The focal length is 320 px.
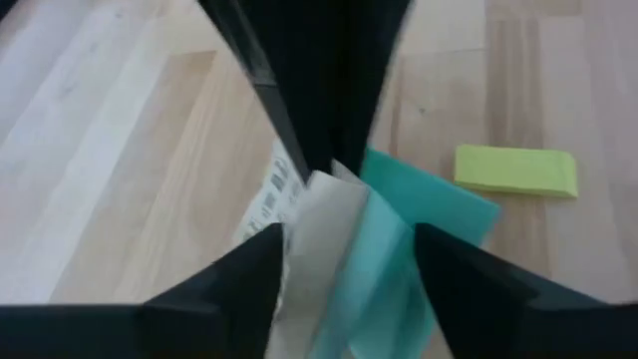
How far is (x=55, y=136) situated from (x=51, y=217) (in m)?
0.08

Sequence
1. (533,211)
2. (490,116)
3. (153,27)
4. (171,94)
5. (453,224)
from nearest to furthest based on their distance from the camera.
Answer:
1. (453,224)
2. (533,211)
3. (490,116)
4. (171,94)
5. (153,27)

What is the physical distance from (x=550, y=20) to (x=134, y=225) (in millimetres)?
269

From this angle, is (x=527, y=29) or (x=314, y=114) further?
(x=527, y=29)

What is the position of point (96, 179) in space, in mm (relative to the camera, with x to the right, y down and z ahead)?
(-158, -2, 224)

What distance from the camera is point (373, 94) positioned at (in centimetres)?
8.1

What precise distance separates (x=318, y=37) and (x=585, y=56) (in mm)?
166

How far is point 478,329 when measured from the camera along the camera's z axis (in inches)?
2.82

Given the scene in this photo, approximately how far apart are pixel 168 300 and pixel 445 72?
178 mm

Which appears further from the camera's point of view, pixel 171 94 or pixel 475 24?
pixel 171 94

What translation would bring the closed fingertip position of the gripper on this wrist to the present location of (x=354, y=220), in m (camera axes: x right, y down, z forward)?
(-0.002, -0.010, -0.029)

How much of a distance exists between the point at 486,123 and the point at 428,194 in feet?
0.27

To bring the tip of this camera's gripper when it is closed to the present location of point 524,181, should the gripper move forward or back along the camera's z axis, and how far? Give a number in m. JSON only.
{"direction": "forward", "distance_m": 0.031}

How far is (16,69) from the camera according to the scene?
1.077ft

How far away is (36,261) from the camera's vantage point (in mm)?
205

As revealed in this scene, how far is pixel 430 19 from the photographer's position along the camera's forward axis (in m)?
0.20

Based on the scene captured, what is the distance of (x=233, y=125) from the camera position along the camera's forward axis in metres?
0.21

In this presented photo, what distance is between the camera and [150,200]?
0.20 meters

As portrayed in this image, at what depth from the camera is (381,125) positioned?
7.01 inches

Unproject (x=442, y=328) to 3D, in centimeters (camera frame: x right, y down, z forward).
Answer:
(3.3, 4.1, 8.9)

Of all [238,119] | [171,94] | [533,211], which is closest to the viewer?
[533,211]

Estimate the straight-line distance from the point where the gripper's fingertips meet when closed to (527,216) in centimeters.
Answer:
8.4

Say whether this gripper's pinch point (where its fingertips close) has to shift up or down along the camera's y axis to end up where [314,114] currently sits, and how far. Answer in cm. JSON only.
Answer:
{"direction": "up", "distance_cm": 3.6}

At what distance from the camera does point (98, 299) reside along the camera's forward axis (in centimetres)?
18.0

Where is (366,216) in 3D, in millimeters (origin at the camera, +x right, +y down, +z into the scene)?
(11, 9, 80)

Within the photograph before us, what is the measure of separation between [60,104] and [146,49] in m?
0.09

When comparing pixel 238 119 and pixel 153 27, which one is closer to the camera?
pixel 238 119
